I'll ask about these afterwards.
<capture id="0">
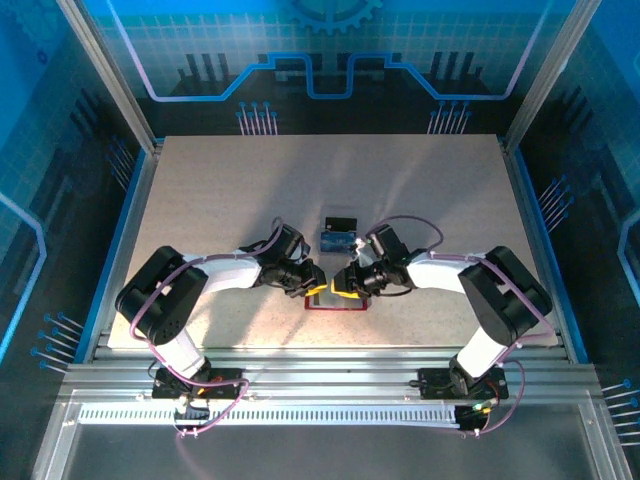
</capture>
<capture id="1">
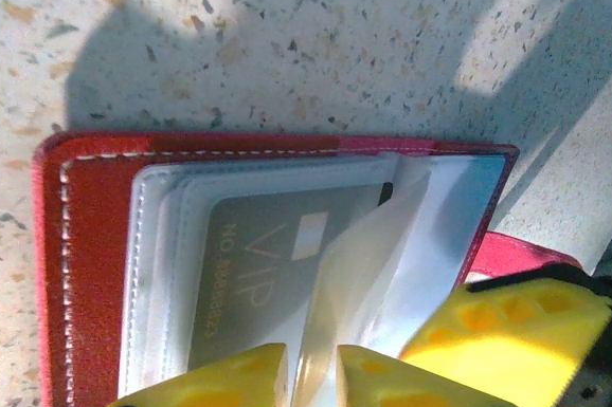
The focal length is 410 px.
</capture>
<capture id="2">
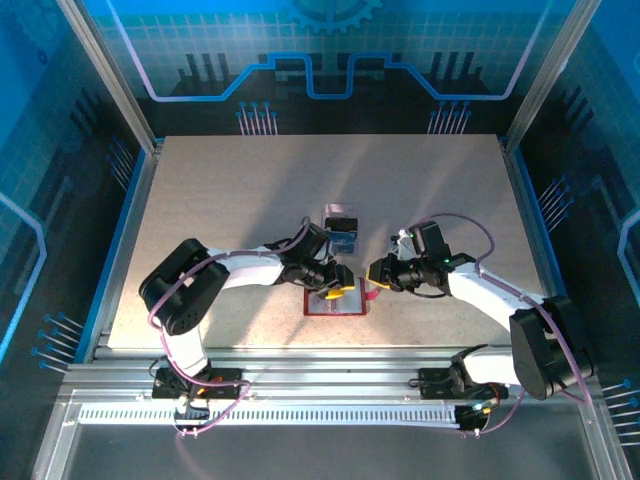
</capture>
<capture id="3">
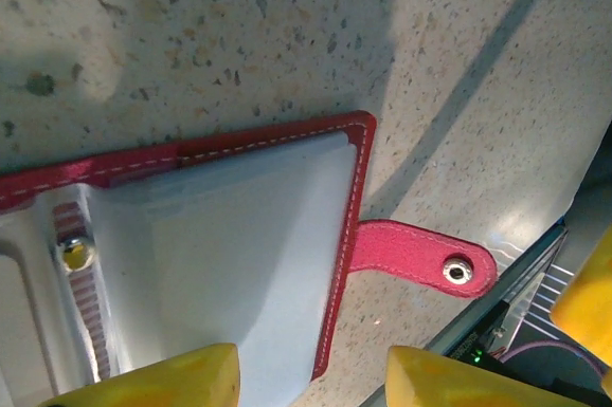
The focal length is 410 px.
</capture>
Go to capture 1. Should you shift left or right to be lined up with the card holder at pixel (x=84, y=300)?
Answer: left
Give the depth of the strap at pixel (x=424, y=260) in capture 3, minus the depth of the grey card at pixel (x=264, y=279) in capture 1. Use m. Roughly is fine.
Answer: 0.06 m
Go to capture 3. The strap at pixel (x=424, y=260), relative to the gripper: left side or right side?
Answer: right
